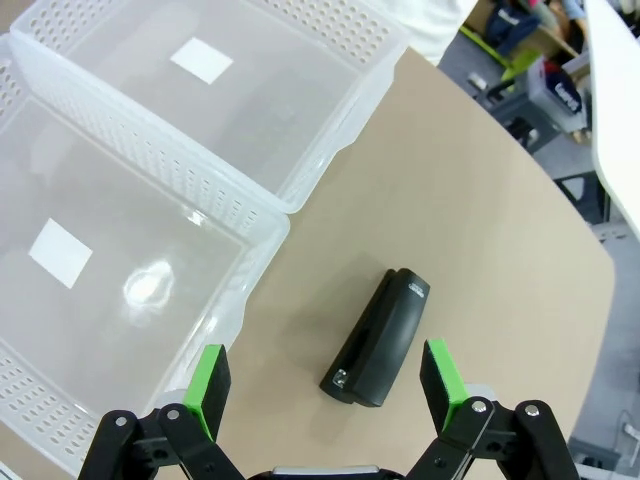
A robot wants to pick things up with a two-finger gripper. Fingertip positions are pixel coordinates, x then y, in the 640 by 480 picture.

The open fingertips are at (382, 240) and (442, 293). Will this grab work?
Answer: No

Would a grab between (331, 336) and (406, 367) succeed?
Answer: Yes

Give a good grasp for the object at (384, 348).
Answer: [[342, 309], [411, 359]]

